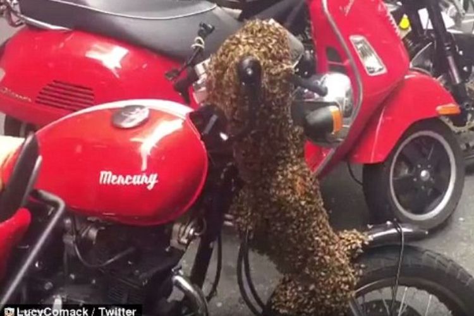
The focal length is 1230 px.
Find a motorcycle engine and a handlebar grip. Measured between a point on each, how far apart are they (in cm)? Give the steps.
Motorcycle engine: at (105, 265), depth ≈ 345.5 cm
Handlebar grip: at (309, 85), depth ≈ 326.0 cm
Offset across the image ≈ 74.9 cm
Depth offset = 345.5 - 326.0 = 19.5 cm
Straight-line distance = sqrt(offset across the image^2 + depth offset^2) = sqrt(74.9^2 + 19.5^2) = 77.4 cm
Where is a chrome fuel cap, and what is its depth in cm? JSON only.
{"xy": [130, 116], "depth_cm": 343.2}
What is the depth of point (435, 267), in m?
3.625
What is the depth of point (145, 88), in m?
4.756
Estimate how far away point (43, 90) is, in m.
4.790
